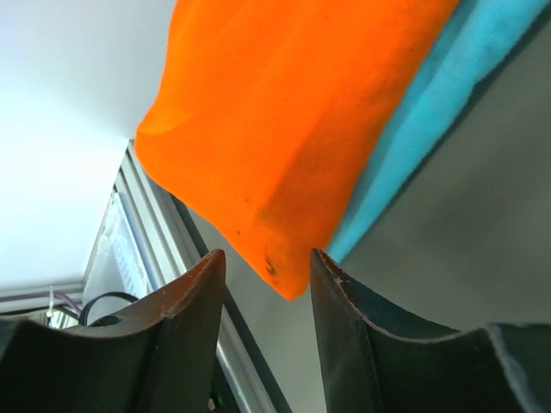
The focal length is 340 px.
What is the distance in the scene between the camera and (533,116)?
11.8 centimetres

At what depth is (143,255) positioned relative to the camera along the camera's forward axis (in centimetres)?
36.8

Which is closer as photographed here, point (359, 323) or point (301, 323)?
point (359, 323)

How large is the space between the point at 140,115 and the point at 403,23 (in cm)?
35.3

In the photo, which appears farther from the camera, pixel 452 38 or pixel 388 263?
pixel 388 263

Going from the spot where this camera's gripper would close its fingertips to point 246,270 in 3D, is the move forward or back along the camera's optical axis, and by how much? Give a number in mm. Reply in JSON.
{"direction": "forward", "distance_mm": 88}

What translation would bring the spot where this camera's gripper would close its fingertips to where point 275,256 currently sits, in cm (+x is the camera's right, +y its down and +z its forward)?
(0.4, 0.3, 1.6)

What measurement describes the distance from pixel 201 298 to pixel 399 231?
0.324 ft

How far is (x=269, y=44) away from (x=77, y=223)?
0.429m

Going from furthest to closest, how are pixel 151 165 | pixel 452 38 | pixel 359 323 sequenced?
pixel 151 165 → pixel 452 38 → pixel 359 323

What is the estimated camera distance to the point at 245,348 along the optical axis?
0.780 ft

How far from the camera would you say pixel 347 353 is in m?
0.076

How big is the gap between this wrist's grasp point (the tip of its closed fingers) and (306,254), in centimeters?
2.2

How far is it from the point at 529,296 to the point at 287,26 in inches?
5.40

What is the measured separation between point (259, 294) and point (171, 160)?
0.341ft

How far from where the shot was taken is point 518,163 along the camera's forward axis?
12.1 centimetres

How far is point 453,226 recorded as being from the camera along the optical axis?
0.137 meters

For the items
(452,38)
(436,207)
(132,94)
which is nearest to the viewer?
(452,38)

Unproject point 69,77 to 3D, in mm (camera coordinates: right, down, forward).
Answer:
(-207, -133, 334)

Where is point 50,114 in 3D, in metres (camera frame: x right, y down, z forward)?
(-0.236, -0.100, 0.350)

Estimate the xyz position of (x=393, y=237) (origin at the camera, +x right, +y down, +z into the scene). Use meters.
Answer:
(0.055, 0.013, 0.156)

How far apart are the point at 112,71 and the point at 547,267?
39.0 centimetres

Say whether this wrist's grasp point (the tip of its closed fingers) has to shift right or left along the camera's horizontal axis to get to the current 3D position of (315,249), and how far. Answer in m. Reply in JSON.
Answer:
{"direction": "right", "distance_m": 0.020}

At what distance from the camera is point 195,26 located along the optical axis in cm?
18.6

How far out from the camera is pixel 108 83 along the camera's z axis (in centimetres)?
35.6

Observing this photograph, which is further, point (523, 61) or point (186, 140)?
point (186, 140)

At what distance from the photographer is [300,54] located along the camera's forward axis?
0.135m
